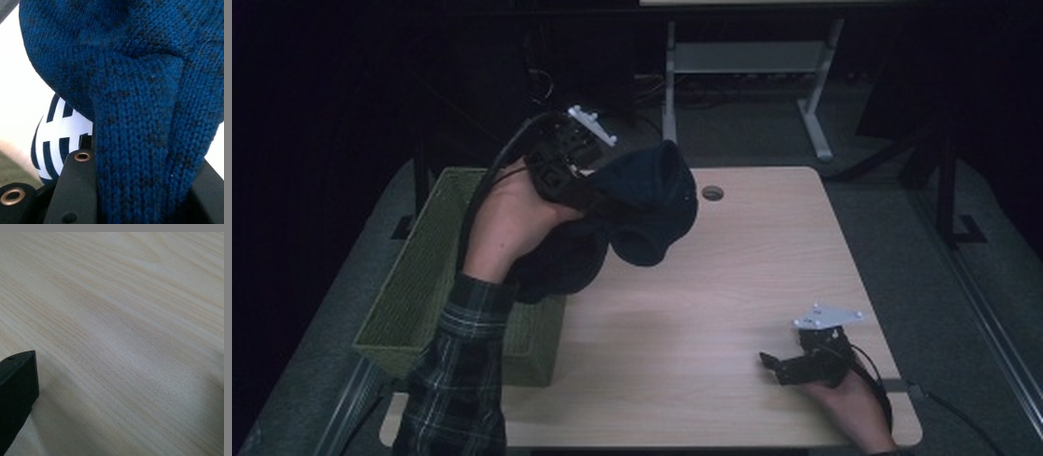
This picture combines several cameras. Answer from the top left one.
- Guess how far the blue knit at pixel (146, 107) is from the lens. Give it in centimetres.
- Around 6.1 cm.
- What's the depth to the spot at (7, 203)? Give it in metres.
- The depth is 0.058 m.
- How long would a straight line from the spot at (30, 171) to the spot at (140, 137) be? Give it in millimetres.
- Approximately 346 mm.
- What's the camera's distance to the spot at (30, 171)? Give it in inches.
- That's 13.9 in.
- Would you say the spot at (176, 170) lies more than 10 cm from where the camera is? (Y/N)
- N.
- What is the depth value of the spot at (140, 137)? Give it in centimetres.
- That's 6.0 cm.
